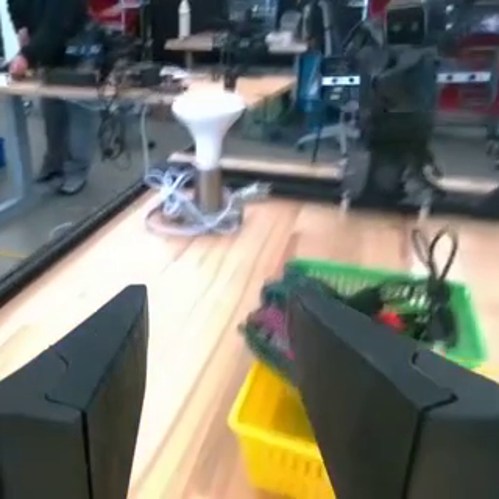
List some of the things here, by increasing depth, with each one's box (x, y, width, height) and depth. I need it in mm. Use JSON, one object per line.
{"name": "yellow plastic bin", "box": [228, 362, 107, 137], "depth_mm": 355}
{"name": "green plastic basket", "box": [285, 259, 202, 111], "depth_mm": 364}
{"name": "black cable", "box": [410, 228, 48, 118], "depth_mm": 412}
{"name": "white light bulb", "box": [172, 87, 73, 85], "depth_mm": 629}
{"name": "white cable", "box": [143, 168, 125, 69], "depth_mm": 682}

